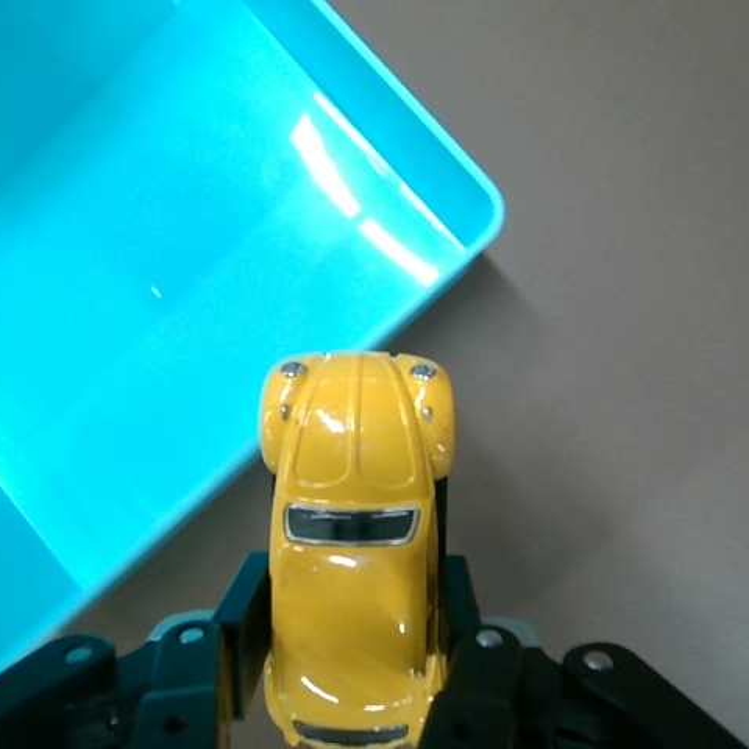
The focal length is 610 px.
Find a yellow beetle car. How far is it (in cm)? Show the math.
Pixel: (354, 425)
Edges: (270, 550), (440, 550)
Size in pixels = 440 - 270 = 170 px
True size ≈ 4.0 cm
Distance = focal length * true size / size in pixels = 610 * 4.0 / 170 = 14.4 cm
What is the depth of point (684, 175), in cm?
31.4
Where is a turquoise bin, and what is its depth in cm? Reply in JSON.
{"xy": [155, 198], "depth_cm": 34.8}
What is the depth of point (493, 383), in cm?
32.7
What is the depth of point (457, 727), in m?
0.086
